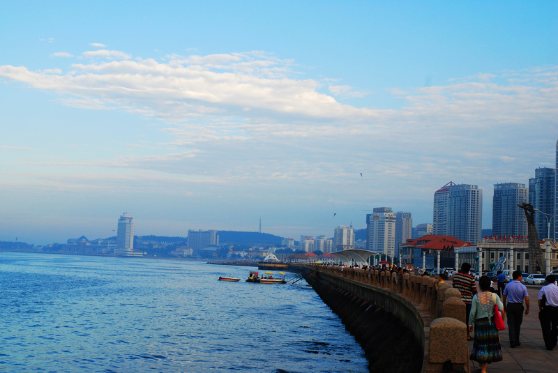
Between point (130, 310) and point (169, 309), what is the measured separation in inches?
130

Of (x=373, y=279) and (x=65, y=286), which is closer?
(x=373, y=279)

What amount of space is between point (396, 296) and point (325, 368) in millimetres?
4337

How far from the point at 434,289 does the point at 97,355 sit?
18048 mm

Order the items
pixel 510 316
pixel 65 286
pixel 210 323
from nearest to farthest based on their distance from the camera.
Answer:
pixel 510 316 → pixel 210 323 → pixel 65 286

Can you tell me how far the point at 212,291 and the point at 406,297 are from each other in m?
54.2

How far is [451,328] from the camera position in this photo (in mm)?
8516

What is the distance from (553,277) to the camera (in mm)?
12195

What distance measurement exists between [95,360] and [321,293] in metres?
43.1

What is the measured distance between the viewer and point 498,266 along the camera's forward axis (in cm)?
5462

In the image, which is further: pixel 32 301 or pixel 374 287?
pixel 32 301

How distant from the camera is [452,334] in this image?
8555mm

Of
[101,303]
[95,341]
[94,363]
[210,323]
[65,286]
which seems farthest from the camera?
[65,286]

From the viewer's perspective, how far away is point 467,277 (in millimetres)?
12664

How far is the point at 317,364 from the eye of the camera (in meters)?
22.3

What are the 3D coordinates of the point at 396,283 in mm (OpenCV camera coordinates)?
(4987, 4114, 22156)

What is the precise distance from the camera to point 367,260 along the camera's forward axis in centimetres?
7125

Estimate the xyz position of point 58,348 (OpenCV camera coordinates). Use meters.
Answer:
(-11.35, 8.32, 26.84)

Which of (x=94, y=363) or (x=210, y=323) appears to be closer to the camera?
(x=94, y=363)

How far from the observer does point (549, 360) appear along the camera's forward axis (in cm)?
1091

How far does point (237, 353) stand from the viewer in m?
25.6

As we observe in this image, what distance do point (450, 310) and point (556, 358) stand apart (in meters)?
3.10

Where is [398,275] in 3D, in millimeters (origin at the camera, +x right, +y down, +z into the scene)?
(5055, 3743, 22062)
